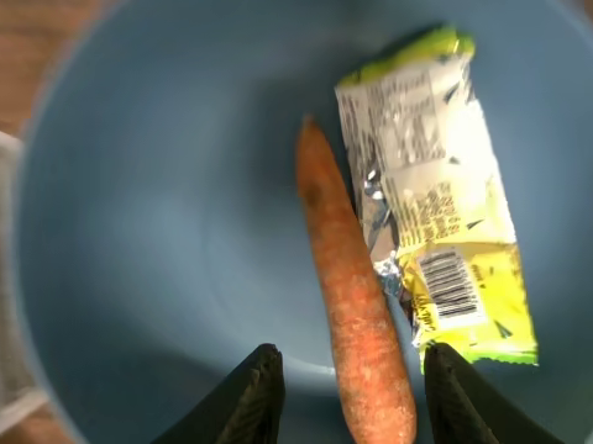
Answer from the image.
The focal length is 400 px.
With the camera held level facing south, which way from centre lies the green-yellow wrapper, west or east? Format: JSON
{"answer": "west"}
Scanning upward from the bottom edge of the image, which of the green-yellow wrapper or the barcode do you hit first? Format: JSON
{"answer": "the barcode"}
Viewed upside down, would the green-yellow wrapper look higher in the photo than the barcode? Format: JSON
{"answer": "no"}
